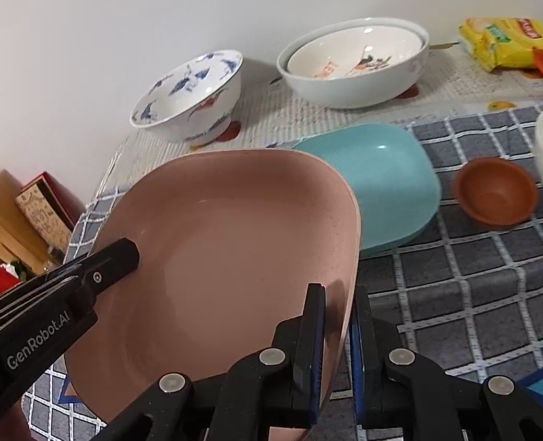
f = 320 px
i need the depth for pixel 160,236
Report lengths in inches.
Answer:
approximately 7.3 inches
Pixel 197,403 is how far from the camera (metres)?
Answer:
approximately 0.070 metres
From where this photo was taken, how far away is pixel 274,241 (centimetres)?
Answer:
approximately 15.5 centimetres
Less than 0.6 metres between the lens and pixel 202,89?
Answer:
yes
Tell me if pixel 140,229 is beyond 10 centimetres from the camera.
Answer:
yes
